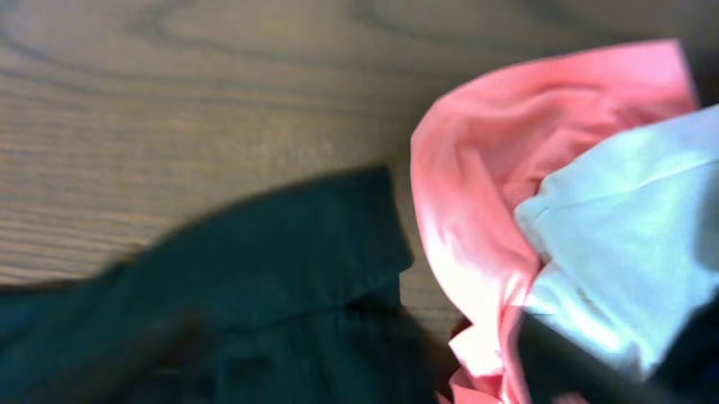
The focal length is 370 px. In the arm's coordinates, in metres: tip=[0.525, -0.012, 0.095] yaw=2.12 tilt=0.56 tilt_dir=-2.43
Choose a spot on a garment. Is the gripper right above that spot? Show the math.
Garment: pixel (510, 127)
Going straight down, the gripper lands at: (374, 289)
Error right in the image: about 0.070 m
Error up in the image: about 0.084 m
Image right, in the arm's axes = (cos(yaw), sin(yaw)) = (cos(2.12), sin(2.12)) = (-0.522, 0.853)
Image up, in the arm's axes = (-sin(yaw), cos(yaw)) = (-0.853, -0.522)
Move = error right * image right + error up * image up = 0.070 * (-0.522, 0.853) + 0.084 * (-0.853, -0.522) = (-0.108, 0.016) m
New position = tip + move = (0.525, -0.012) + (-0.108, 0.016) = (0.417, 0.004) m
Length of the move = sqrt((-0.108)^2 + 0.016^2) = 0.109 m
Lined up (within 0.02 m)? 0.109 >= 0.02, so no
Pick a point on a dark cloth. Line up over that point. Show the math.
Dark cloth: pixel (688, 370)
Going straight down, the gripper lands at: (374, 289)
Error right in the image: about 0.116 m
Error up in the image: about -0.021 m
Image right, in the arm's axes = (cos(yaw), sin(yaw)) = (cos(2.12), sin(2.12)) = (-0.522, 0.853)
Image up, in the arm's axes = (-sin(yaw), cos(yaw)) = (-0.853, -0.522)
Move = error right * image right + error up * image up = 0.116 * (-0.522, 0.853) + (-0.021) * (-0.853, -0.522) = (-0.043, 0.110) m
New position = tip + move = (0.525, -0.012) + (-0.043, 0.110) = (0.482, 0.098) m
Length of the move = sqrt((-0.043)^2 + 0.110^2) = 0.118 m
Lined up to begin with (within 0.02 m)? 0.118 >= 0.02, so no
